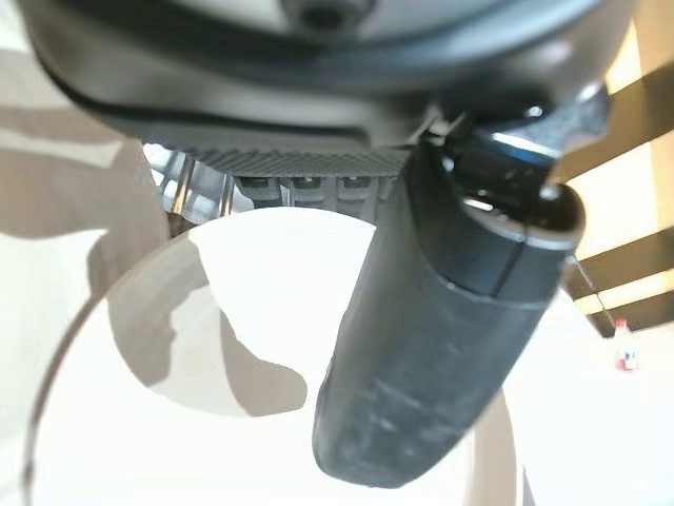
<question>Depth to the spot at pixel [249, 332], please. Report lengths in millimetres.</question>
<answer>160 millimetres.</answer>
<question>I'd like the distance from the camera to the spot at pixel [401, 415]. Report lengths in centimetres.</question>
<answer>7.0 centimetres.</answer>
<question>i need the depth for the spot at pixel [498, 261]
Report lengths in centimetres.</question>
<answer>4.8 centimetres.</answer>
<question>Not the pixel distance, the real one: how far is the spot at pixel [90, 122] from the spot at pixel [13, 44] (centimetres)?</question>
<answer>3.4 centimetres.</answer>
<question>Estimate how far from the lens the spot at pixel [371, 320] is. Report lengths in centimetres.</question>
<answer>6.5 centimetres.</answer>
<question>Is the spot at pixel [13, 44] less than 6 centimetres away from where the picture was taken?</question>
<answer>No.</answer>
